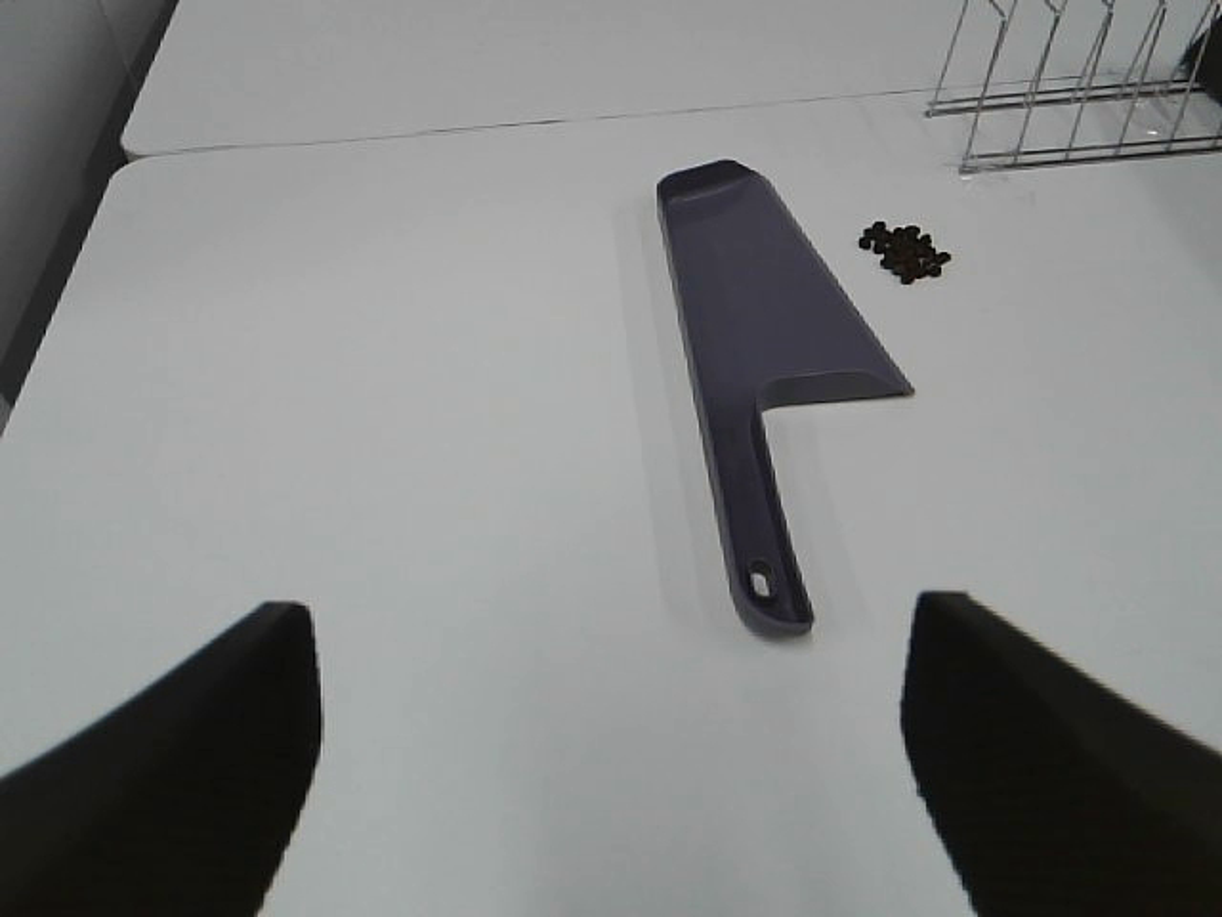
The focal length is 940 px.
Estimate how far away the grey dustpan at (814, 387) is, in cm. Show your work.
Real size: about 11.4 cm
Endpoints: (697, 410), (900, 371)
Size in the image = sqrt((900 - 697)^2 + (410 - 371)^2) = 207 px
Depth = focal length * real size / size in the image = 940 * 11.4 / 207 = 51.8 cm
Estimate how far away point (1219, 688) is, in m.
0.378
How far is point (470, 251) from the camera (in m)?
0.603
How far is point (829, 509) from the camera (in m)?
0.451
